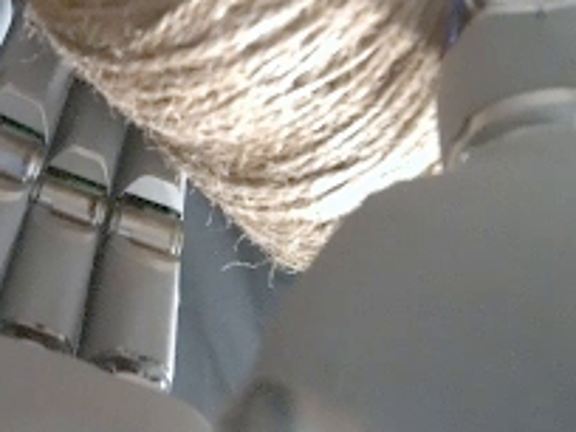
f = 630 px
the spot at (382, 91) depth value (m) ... 0.106
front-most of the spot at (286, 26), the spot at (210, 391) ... spot at (286, 26)
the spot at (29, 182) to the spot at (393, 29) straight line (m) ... 0.064
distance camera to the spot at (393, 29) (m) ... 0.101
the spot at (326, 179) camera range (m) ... 0.113
